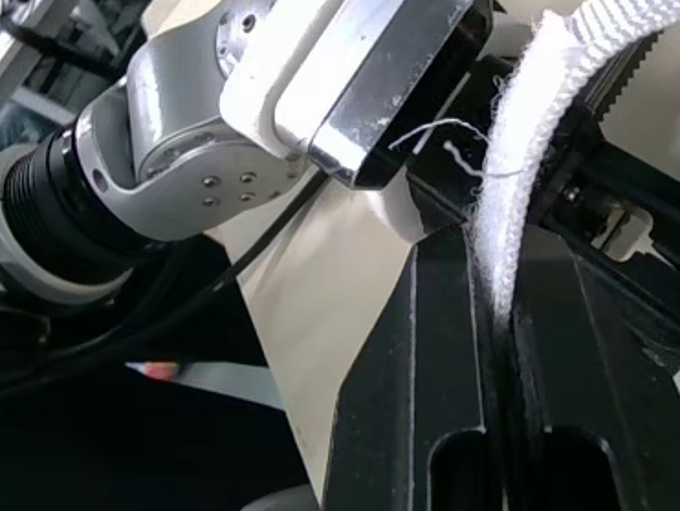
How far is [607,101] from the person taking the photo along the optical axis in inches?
5.97

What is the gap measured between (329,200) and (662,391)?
0.268m

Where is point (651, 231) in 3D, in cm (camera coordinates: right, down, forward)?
(6.6, -0.5, 14.6)

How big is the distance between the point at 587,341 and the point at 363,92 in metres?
0.070

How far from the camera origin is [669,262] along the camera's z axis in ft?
0.467

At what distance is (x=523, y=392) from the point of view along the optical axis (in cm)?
6.6

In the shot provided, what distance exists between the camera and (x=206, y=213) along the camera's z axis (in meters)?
0.251

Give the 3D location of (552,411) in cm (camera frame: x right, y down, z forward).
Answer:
(1.9, 1.4, 6.2)

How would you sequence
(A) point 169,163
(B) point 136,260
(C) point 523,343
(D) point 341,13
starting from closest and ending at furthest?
(C) point 523,343 < (D) point 341,13 < (A) point 169,163 < (B) point 136,260

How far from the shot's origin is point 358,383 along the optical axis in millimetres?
68

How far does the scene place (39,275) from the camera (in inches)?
10.66

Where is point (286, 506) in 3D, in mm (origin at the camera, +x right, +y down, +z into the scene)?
(-30, 151, 459)

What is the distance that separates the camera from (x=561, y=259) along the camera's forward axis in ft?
0.254

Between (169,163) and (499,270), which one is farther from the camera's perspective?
(169,163)

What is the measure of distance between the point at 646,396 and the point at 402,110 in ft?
0.240

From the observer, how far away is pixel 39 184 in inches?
10.07

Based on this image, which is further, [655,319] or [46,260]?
[46,260]

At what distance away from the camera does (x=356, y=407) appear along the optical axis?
0.219 ft

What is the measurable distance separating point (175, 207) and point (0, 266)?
73 millimetres

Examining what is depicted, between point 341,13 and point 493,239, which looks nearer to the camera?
point 493,239

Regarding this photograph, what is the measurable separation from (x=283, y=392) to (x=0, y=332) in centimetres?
10.7

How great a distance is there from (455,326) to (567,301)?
1.2 cm

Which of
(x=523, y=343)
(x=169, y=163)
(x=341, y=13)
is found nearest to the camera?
(x=523, y=343)
